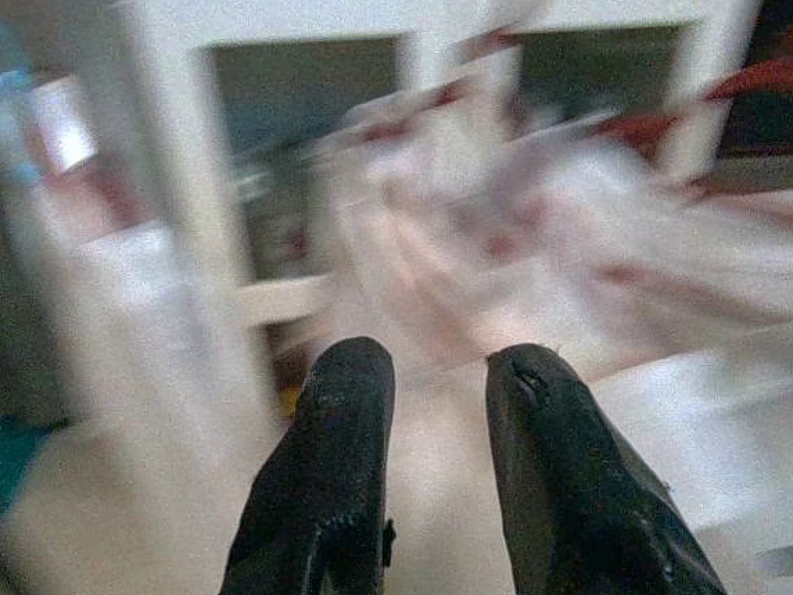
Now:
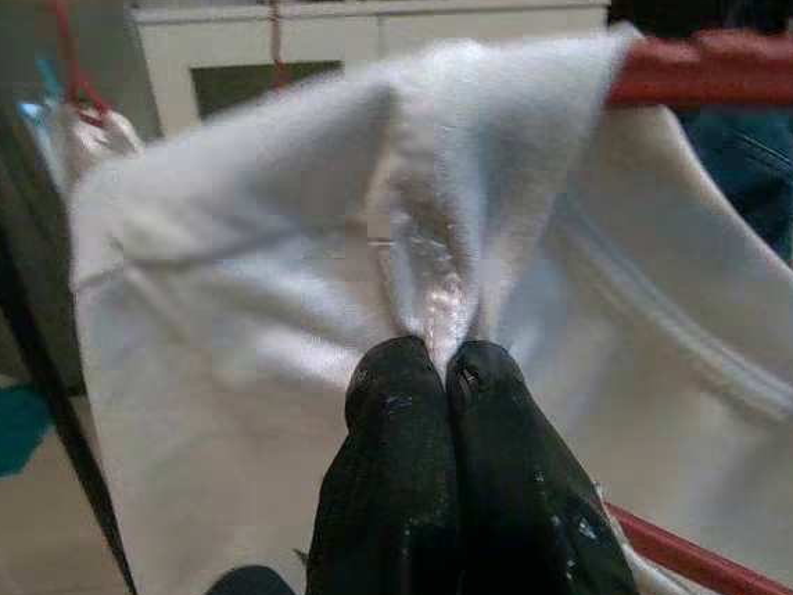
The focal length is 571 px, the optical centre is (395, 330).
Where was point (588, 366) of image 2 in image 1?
out of view
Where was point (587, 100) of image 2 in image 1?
out of view
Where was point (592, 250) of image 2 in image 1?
out of view
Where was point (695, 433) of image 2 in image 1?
out of view
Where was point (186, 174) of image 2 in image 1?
out of view
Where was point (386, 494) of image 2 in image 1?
on the gripper
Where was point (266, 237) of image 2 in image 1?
out of view
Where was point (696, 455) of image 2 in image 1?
out of view
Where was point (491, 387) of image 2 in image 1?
on the gripper
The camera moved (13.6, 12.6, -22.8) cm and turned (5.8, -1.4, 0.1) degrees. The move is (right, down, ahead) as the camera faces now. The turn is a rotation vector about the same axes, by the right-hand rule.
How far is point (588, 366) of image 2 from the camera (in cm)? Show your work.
Match in image 1: out of view, so can't triangulate
Estimated depth: about 11.4 cm
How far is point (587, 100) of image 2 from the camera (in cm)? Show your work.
Match in image 1: out of view, so can't triangulate
Estimated depth: about 8.3 cm
